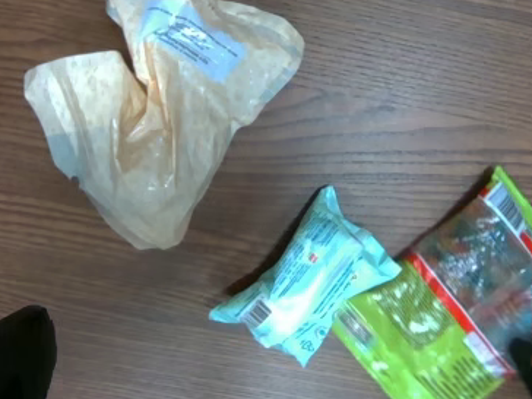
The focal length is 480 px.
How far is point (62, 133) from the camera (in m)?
0.301
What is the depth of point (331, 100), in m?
0.372
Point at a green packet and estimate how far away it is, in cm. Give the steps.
Position in the image: (490, 282)
Edges: (414, 244), (512, 368)
Span in pixels = √((512 - 414)² + (368 - 244)²) = 158 px
Real span ≈ 12.5 cm
Distance = focal length · real span / span in pixels = 480 · 12.5 / 158 = 38.0 cm
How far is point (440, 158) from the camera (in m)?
0.380
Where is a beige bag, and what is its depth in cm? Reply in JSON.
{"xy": [139, 130], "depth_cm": 30.5}
